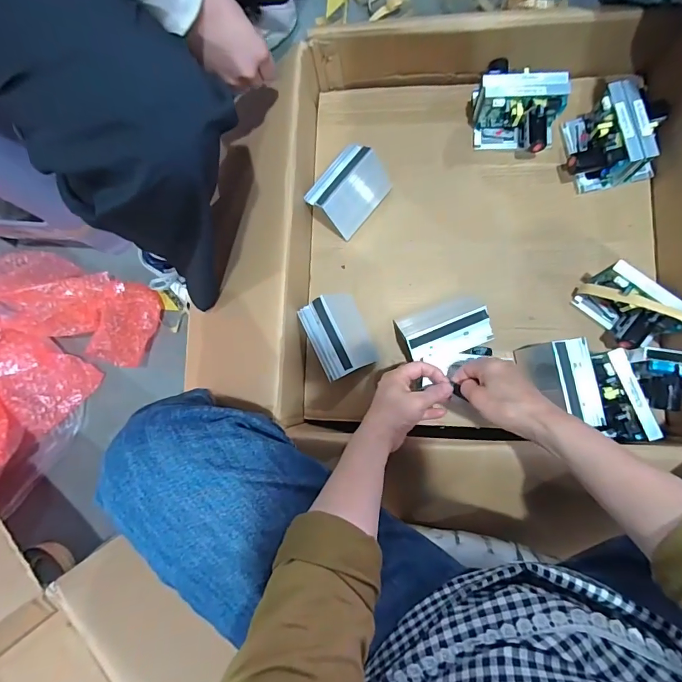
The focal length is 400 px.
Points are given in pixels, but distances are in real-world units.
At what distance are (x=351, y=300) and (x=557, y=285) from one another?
11.94 inches

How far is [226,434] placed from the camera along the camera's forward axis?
38.3 cm

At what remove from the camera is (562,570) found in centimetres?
34.8

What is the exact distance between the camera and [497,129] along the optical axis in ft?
2.004

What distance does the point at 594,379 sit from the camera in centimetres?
51.1

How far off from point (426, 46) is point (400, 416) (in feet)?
1.727

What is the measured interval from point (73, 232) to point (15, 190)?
12.0 centimetres

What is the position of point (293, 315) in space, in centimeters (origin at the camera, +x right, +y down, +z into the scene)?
(-6.7, -3.7, 57.2)

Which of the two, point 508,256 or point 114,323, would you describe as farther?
point 114,323

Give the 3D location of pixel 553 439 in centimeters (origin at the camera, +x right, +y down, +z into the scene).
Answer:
(18.7, 8.7, 35.6)

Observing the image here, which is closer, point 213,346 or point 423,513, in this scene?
point 423,513

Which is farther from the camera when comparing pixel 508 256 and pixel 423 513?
pixel 508 256

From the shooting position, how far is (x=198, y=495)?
33.9 cm

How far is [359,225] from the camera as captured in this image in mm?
618

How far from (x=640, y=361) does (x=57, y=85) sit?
63.8 centimetres

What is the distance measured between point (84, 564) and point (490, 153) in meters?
0.914

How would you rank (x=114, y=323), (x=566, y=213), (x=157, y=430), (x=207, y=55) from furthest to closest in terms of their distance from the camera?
(x=114, y=323) → (x=566, y=213) → (x=207, y=55) → (x=157, y=430)

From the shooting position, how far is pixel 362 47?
592 millimetres

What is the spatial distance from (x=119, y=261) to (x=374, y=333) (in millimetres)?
618

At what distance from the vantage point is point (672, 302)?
49.7 centimetres

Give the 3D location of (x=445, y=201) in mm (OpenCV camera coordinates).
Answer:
(161, -216, 625)

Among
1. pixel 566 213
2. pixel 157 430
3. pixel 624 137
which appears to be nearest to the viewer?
pixel 157 430

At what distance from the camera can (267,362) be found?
54.0 cm
